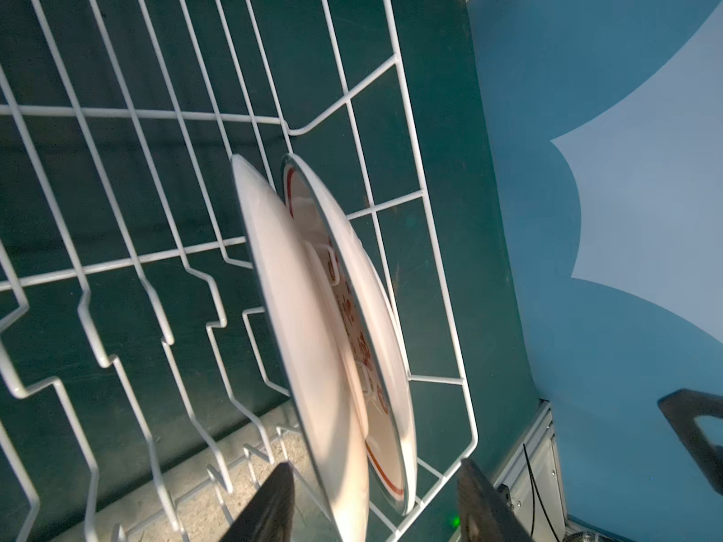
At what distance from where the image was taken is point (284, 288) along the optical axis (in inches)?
3.65

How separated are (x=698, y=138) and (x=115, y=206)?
61.0 cm

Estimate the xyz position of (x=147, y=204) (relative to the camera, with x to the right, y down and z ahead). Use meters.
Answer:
(-0.136, -0.039, 0.204)

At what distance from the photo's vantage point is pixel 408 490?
10.3 cm

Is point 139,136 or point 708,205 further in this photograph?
point 708,205

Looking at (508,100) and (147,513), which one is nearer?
(147,513)

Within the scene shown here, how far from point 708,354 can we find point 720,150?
0.854 ft

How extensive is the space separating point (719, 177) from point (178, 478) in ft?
2.120

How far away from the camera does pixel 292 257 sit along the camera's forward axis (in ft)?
0.335

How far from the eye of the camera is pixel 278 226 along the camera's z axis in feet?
0.350

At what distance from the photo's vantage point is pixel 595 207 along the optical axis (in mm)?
463

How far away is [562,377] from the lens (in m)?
0.558

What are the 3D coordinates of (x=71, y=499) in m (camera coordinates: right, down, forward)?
(-0.170, 0.125, 0.175)

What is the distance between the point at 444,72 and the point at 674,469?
0.708 meters

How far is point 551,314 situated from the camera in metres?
0.544

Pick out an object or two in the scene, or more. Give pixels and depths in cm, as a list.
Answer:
- rack [101, 267]: 18.9 cm

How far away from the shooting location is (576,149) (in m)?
0.465

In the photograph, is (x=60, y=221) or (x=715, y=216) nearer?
(x=60, y=221)
